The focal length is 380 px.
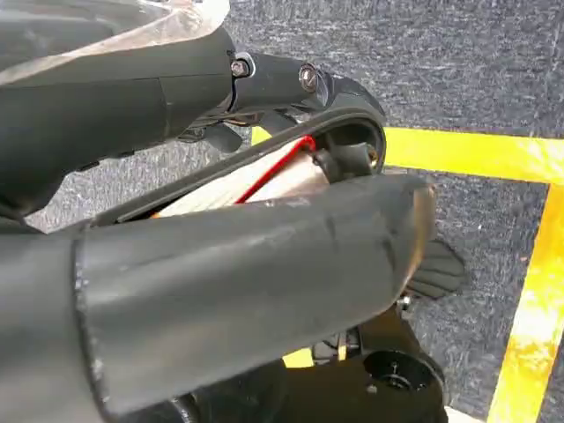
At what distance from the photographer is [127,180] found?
941mm

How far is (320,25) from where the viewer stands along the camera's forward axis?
0.683 m

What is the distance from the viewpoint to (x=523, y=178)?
1.836 ft

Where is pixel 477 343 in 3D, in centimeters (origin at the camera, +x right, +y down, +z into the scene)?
(32.6, 22.1, 62.2)

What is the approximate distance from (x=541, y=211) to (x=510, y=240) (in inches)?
2.34

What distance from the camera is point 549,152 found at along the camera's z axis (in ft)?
1.774

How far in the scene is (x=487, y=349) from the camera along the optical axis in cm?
61.5

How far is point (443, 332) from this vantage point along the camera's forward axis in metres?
0.646

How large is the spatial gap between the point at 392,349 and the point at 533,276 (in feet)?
1.311

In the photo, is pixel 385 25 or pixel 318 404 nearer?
pixel 318 404

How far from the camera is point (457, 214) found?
0.610 metres

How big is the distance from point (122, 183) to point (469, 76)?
79.8cm

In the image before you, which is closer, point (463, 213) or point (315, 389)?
point (315, 389)

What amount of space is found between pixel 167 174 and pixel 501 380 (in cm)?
77.5

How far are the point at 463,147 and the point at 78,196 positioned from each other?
3.122ft

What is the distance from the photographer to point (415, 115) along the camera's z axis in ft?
2.049

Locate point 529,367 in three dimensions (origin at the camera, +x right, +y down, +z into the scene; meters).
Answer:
(0.394, 0.250, 0.589)

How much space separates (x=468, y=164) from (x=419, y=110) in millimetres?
118

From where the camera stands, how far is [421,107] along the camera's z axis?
2.028 feet

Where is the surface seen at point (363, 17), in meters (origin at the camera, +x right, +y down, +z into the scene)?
(0.140, -0.334, 0.644)

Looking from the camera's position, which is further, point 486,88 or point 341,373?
point 486,88
